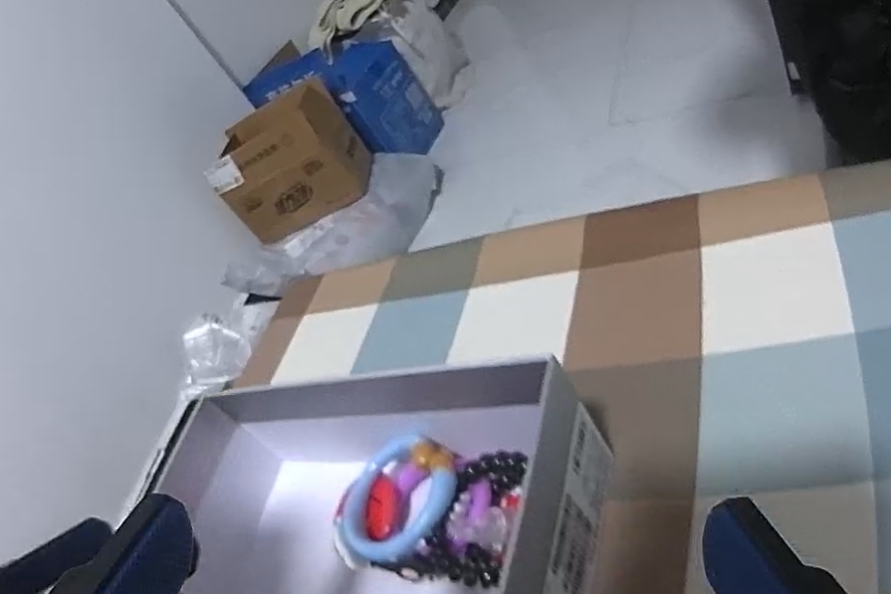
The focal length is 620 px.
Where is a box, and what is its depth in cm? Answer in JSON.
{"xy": [293, 162], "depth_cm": 110.9}
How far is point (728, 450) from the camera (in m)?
0.20
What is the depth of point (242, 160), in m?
1.11
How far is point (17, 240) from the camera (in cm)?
84.6
